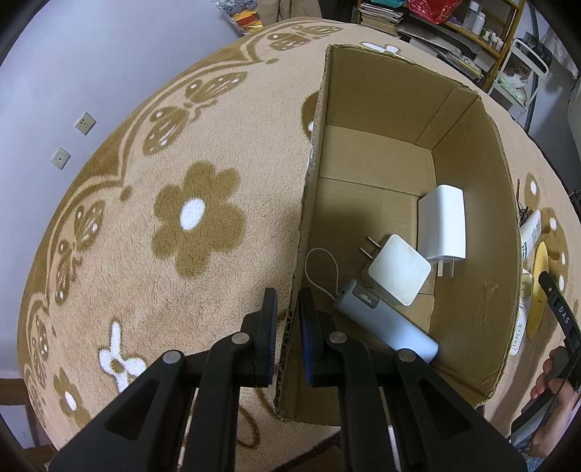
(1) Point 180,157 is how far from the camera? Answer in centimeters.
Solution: 23.4 cm
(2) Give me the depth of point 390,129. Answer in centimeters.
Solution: 19.9 cm
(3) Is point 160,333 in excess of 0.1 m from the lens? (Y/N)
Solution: Y
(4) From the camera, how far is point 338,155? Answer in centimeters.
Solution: 20.8 cm
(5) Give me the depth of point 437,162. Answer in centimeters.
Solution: 19.4 cm
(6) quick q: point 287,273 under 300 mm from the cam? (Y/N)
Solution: Y
